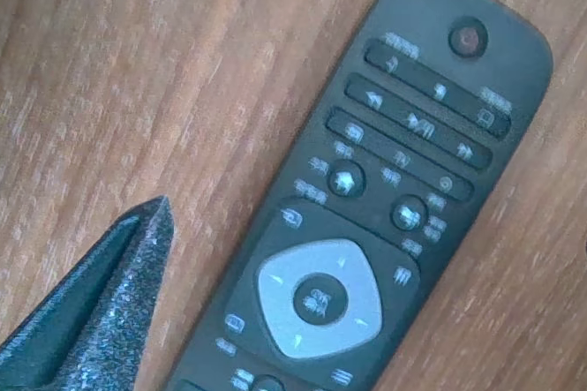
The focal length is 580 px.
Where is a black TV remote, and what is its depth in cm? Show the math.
Pixel: (432, 94)
Opposite edges: (248, 230), (410, 324)
Span in pixels = sqrt((410 - 248)**2 + (324 - 230)**2) = 187 px
Real span ~ 5.1 cm
Depth = focal length * real span / span in pixels = 580 * 5.1 / 187 = 15.8 cm
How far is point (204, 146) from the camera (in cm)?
16.7
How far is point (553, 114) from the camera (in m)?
0.161
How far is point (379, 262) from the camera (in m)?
0.155
